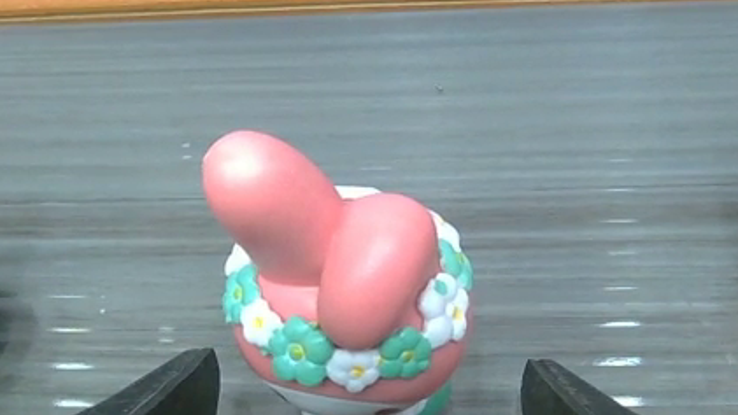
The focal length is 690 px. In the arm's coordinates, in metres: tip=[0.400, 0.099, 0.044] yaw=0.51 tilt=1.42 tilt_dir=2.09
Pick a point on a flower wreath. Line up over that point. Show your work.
Flower wreath: at (300, 351)
Where the gripper would land: (365, 377)
Offset right in the picture ≈ -0.007 m
Offset up in the picture ≈ -0.012 m, after correcting for the viewing angle (in raw pixels, the point is above the landing spot)
Picture right, in the arm's axes = (cos(yaw), sin(yaw)) = (cos(0.51), sin(0.51)) = (0.873, 0.488)
Picture up, in the arm's axes = (-sin(yaw), cos(yaw)) = (-0.488, 0.873)
Move = offset right × picture right + offset up × picture up = -0.007 × (0.873, 0.488) + (-0.012) × (-0.488, 0.873) = (0.000, -0.014) m
New position = tip + move = (0.400, 0.099) + (0.000, -0.014) = (0.400, 0.085) m
Distance to move = √(0.000² + (-0.014)²) = 0.014 m
Lined up already (within 0.02 m)? 0.014 < 0.02, so yes
